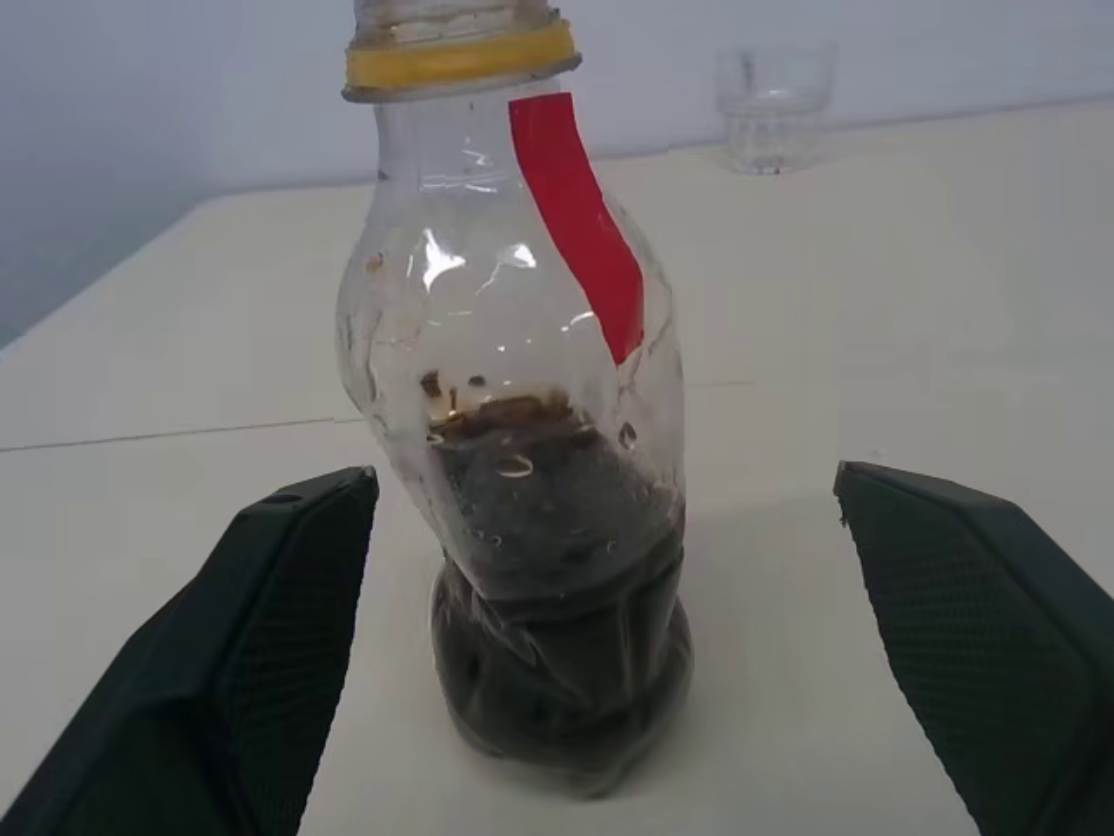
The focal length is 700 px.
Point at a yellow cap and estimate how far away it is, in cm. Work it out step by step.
Location: (380, 70)
Opposite edges: (347, 74), (573, 43)
Size in pixels = √((573 - 347)² + (74 - 43)²) = 228 px
Actual size ≈ 3.0 cm
Distance from the camera = focal length × actual size / size in pixels = 700 × 3.0 / 228 = 9.2 cm
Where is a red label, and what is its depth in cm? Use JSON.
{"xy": [543, 152], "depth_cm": 9.3}
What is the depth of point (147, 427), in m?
0.32
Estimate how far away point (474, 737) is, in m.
0.16
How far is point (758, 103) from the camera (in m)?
0.49
